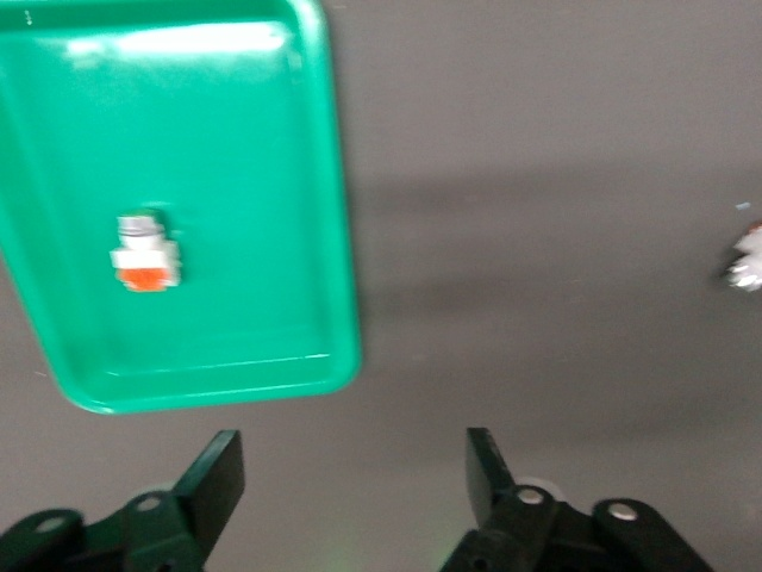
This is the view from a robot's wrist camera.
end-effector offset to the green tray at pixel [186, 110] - Left 142 mm, up 184 mm and forward 204 mm.
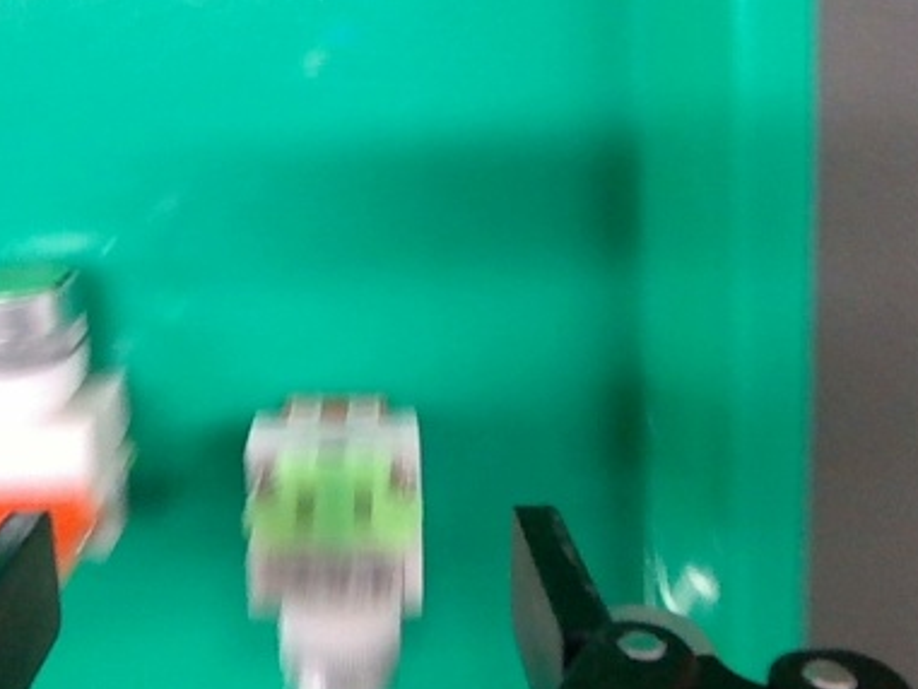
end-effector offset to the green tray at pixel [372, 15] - Right 16 mm, up 105 mm and forward 46 mm.
